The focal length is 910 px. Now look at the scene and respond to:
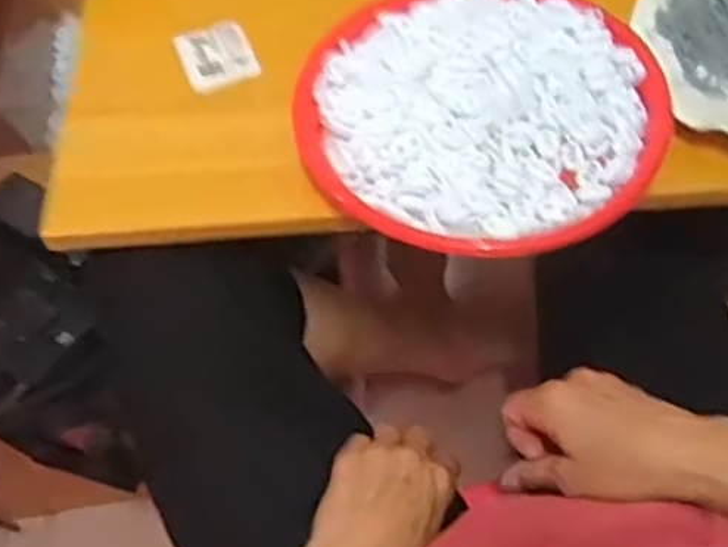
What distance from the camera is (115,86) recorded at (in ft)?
2.090

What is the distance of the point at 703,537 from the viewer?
41.3cm

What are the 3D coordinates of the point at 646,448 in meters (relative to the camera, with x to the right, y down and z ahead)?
(0.144, 0.089, 0.445)

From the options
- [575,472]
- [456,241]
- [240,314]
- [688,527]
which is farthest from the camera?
[240,314]

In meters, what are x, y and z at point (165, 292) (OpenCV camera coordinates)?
(-0.134, 0.014, 0.640)

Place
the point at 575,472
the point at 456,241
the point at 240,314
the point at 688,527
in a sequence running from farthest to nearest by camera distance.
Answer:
the point at 240,314 → the point at 456,241 → the point at 575,472 → the point at 688,527

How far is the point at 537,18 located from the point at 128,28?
11.01 inches

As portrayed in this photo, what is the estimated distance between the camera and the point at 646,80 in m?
0.576

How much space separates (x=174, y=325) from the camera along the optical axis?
2.112ft

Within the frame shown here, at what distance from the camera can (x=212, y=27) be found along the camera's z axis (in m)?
0.672

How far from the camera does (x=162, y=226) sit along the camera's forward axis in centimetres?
60.1

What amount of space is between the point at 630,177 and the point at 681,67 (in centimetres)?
10.7

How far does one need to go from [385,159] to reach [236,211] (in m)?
0.109

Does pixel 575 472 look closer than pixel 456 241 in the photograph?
Yes

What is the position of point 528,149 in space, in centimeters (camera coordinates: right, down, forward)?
(10.4, -7.7, 56.9)

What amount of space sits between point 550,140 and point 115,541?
678 millimetres

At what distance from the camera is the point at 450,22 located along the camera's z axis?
23.81 inches

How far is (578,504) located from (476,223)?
6.94 inches

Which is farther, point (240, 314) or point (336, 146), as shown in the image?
point (240, 314)

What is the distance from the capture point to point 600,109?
575 mm

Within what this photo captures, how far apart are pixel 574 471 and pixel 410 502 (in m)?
0.092

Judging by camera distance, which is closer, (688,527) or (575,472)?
(688,527)

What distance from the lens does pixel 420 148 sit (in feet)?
1.825
